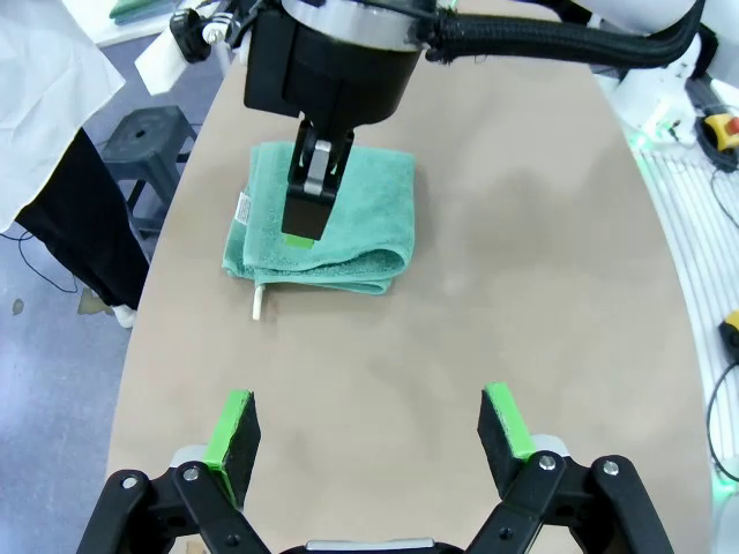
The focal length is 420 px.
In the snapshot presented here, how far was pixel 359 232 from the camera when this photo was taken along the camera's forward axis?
15.96 inches

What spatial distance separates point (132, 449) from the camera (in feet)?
1.064

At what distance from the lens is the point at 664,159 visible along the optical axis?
0.676 m

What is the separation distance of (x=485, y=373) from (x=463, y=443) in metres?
0.066

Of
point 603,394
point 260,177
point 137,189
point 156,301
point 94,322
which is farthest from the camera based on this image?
point 137,189

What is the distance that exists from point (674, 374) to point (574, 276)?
0.511 feet

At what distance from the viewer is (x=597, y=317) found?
379 millimetres

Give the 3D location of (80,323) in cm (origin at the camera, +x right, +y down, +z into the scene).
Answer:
(-110.9, 14.9, 134.0)

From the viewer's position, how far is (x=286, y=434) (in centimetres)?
33.5

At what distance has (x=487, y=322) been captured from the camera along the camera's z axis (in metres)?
0.379

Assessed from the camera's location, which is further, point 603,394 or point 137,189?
point 137,189

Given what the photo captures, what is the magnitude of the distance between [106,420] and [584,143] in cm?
152.0

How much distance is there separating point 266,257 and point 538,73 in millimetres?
513

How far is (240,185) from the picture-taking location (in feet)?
1.514

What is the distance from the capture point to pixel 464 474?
0.317 m

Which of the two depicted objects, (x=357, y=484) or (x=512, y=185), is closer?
(x=357, y=484)

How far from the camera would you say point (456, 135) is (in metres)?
0.493

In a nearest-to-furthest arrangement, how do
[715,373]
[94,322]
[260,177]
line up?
[260,177]
[715,373]
[94,322]

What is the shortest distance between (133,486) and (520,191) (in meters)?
0.464

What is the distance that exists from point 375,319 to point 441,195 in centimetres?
16.2

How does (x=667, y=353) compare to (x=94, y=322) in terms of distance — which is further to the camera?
(x=94, y=322)

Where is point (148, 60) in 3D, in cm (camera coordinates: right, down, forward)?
(-12.2, -12.4, 18.6)

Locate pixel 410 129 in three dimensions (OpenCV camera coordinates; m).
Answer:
(0.052, -0.194, 0.496)
